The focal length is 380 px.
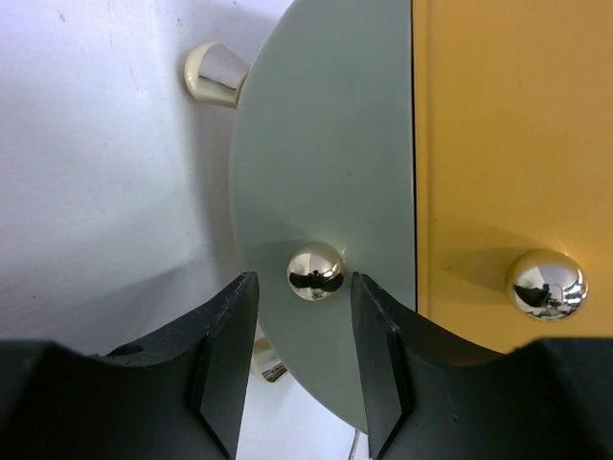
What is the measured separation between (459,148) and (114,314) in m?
0.122

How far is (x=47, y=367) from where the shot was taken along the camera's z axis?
0.124 ft

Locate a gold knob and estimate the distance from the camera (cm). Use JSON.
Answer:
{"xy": [316, 270], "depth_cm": 13.5}

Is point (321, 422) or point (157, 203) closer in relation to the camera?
point (157, 203)

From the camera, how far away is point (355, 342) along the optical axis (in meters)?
0.145

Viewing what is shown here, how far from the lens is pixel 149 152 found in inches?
5.52

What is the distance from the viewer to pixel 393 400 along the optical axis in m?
0.081

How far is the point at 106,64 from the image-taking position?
4.77 inches

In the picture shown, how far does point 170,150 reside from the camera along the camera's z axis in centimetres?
15.1

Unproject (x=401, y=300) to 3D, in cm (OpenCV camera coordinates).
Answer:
(3.5, 2.6, 13.5)

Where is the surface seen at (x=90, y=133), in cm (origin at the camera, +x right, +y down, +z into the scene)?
(-6.6, -3.0, 11.6)

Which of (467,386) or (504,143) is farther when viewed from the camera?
(504,143)

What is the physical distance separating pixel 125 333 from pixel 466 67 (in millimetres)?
136

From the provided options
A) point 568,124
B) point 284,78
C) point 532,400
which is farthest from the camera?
point 284,78

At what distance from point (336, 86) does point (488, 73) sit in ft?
0.140

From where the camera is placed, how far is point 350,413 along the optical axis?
0.170 metres

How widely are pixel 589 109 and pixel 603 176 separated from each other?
1.9cm

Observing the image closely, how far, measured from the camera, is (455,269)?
12.3 cm
